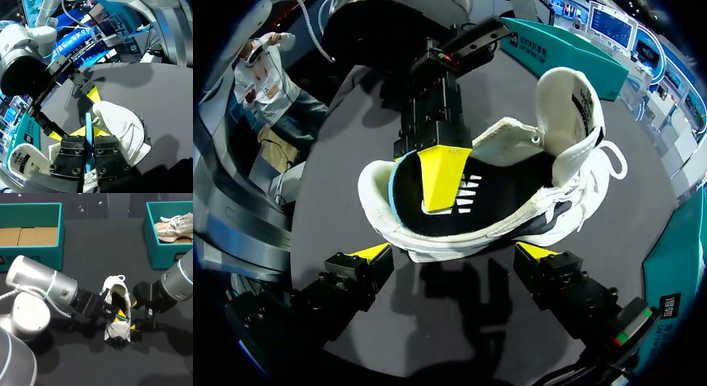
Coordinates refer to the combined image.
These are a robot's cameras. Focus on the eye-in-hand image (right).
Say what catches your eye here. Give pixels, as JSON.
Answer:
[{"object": "white padded tongue", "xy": [570, 97]}]

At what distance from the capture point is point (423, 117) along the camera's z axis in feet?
0.327

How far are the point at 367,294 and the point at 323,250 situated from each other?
20.5 cm

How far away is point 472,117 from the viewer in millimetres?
286

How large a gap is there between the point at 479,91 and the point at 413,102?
0.269 m

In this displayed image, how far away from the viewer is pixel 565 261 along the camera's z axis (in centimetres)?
6.3

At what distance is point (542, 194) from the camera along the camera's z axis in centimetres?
9.2

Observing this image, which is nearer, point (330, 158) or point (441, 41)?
point (441, 41)

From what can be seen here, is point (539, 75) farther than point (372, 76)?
No

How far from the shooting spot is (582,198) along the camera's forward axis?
0.137 meters

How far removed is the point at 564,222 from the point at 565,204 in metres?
0.027

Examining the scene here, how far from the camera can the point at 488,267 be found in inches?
6.81

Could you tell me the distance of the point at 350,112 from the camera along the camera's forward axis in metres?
0.343

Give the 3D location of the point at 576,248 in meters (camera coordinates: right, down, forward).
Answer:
(0.158, 0.082, 0.167)

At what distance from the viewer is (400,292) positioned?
0.542 feet

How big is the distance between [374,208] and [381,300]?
145 mm

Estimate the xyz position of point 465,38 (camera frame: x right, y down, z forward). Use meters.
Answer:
(0.007, -0.084, 0.071)

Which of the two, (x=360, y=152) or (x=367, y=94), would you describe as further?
(x=367, y=94)
